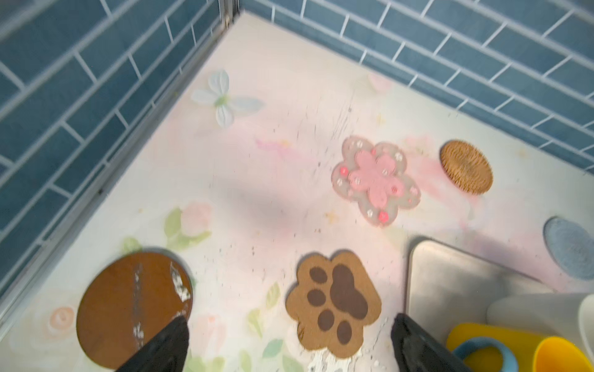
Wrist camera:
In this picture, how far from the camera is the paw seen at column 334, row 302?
~27.6 cm
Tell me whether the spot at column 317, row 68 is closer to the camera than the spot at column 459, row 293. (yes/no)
No
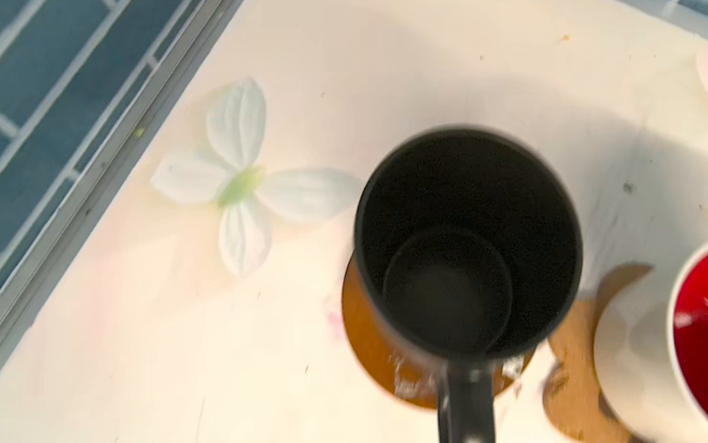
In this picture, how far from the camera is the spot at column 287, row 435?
~25.2 cm
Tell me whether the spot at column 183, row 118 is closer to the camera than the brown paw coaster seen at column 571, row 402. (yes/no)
No
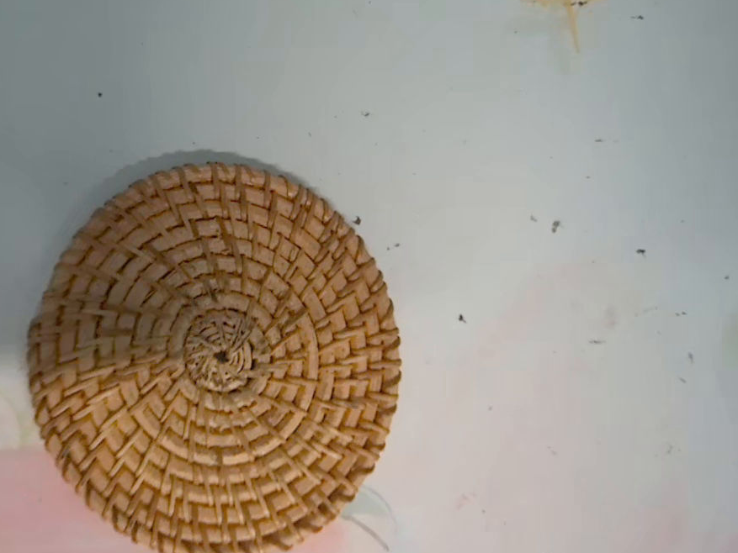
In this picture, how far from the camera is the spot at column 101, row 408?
~14.3 cm
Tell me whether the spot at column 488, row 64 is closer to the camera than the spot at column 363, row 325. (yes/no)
No
